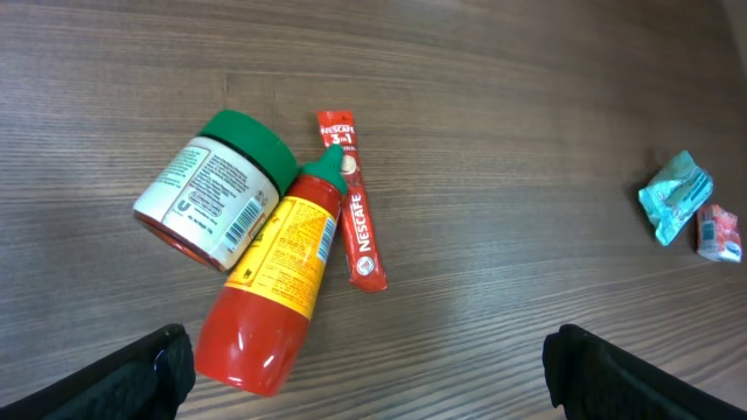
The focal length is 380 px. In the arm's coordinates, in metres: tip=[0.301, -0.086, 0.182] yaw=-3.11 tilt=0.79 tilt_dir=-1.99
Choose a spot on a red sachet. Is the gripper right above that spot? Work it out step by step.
Red sachet: at (335, 120)
Going straight down, the gripper lands at: (275, 321)
Offset right in the image ≈ 0.046 m
Offset up in the image ≈ 0.159 m
Image right, in the arm's axes = (cos(yaw), sin(yaw)) = (cos(-3.11), sin(-3.11)) = (-1.000, -0.032)
Image up, in the arm's axes = (-sin(yaw), cos(yaw)) = (0.032, -1.000)
Move = offset right * image right + offset up * image up = 0.046 * (-1.000, -0.032) + 0.159 * (0.032, -1.000) = (-0.041, -0.160) m
Target = tip + move = (0.301, -0.086) + (-0.041, -0.160) = (0.260, -0.246) m
Length of the move = sqrt((-0.041)^2 + (-0.160)^2) = 0.165 m
Lined up (within 0.02 m)? 0.165 >= 0.02, so no
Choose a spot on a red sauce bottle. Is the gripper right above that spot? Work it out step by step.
Red sauce bottle: at (252, 336)
Going straight down, the gripper lands at: (275, 321)
Offset right in the image ≈ -0.012 m
Offset up in the image ≈ -0.009 m
Image right, in the arm's axes = (cos(yaw), sin(yaw)) = (cos(-3.11), sin(-3.11)) = (-1.000, -0.032)
Image up, in the arm's axes = (-sin(yaw), cos(yaw)) = (0.032, -1.000)
Move = offset right * image right + offset up * image up = -0.012 * (-1.000, -0.032) + (-0.009) * (0.032, -1.000) = (0.012, 0.009) m
Target = tip + move = (0.301, -0.086) + (0.012, 0.009) = (0.313, -0.077) m
Length of the move = sqrt(0.012^2 + 0.009^2) = 0.015 m
Lined up (within 0.02 m)? 0.015 < 0.02, so yes
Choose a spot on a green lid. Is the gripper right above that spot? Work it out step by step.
Green lid: at (231, 126)
Going straight down, the gripper lands at: (275, 321)
Offset right in the image ≈ -0.034 m
Offset up in the image ≈ 0.112 m
Image right, in the arm's axes = (cos(yaw), sin(yaw)) = (cos(-3.11), sin(-3.11)) = (-1.000, -0.032)
Image up, in the arm's axes = (-sin(yaw), cos(yaw)) = (0.032, -1.000)
Move = offset right * image right + offset up * image up = -0.034 * (-1.000, -0.032) + 0.112 * (0.032, -1.000) = (0.038, -0.111) m
Target = tip + move = (0.301, -0.086) + (0.038, -0.111) = (0.339, -0.197) m
Length of the move = sqrt(0.038^2 + (-0.111)^2) = 0.117 m
Lined up (within 0.02 m)? 0.117 >= 0.02, so no
